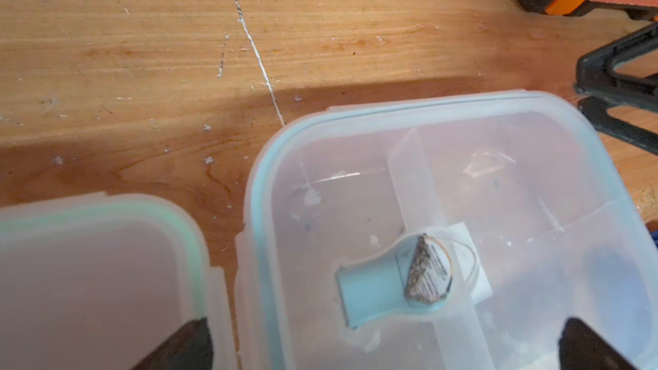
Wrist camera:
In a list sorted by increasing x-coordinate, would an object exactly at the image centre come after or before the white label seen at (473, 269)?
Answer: Before
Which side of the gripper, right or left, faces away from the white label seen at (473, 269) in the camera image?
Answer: Left
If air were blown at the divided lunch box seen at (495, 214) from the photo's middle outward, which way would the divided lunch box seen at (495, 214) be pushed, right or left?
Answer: Right
